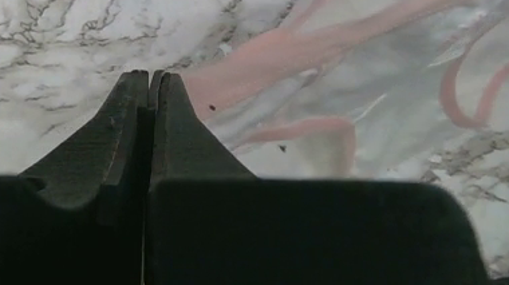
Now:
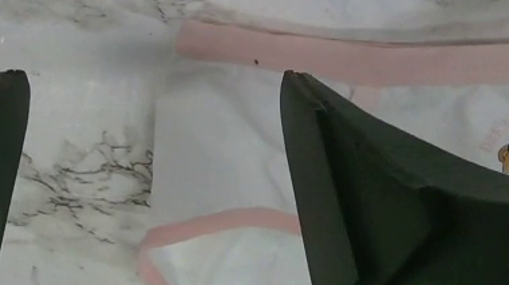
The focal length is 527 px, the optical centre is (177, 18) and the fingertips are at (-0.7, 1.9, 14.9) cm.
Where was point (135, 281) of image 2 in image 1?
[30, 127]
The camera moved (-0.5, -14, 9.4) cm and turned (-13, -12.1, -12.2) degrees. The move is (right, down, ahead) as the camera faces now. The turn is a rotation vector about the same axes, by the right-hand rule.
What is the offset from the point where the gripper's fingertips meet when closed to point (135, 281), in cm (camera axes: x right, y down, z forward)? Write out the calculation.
Match in image 1: (30, 127)
Lens distortion: small
Without the rotation = (30, 127) rotated by (13, 12.1, 12.2) degrees = (140, -16)
Shift in y = -16 − 281 = -297 px
Pixels from centre = -16 − 18 = -34 px
Depth = (focal length × move down − pixels from centre × move ahead) ÷ shift = (527 × (-14) − (-34) × 9.4) ÷ (-297) = (-7378 − (-319.6)) ÷ (-297) = -7058.4 ÷ (-297) = 23.8 cm
Right of the camera = (x − centre x) × depth ÷ focal length = (135 − 177) × 23.8 ÷ 527 = -1.9 cm
Down from the camera = (y − centre y) × depth ÷ focal length = (281 − 18) × 23.8 ÷ 527 = 11.9 cm
From the fingertips = (right, down, depth) − fingertips = (-1.9, 11.9, 23.8) − (-0.7, 1.9, 14.9) = (-1.2, 10.0, 8.9) cm
Would closing now pinch that exact spot? no
